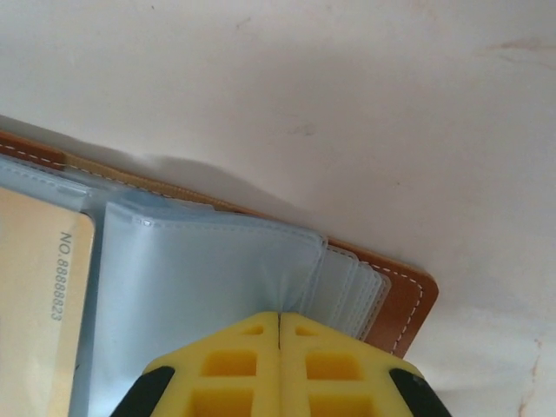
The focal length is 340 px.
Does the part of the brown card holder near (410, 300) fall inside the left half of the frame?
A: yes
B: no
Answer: B
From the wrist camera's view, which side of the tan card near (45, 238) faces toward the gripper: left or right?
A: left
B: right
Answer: B
